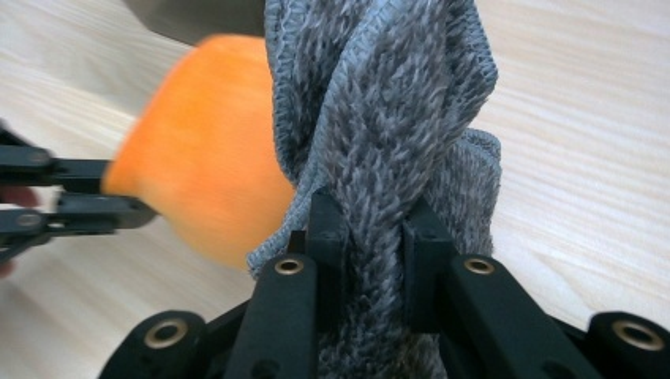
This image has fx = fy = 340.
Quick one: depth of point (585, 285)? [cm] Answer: Depth: 19.5cm.
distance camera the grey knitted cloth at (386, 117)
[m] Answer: Looks like 0.076m.
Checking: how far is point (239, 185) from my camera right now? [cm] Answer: Somewhere near 12.4cm.
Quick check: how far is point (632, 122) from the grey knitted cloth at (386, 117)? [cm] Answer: It comes to 26.0cm.
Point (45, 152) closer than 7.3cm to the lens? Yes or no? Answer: No
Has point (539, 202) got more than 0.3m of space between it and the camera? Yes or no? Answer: No
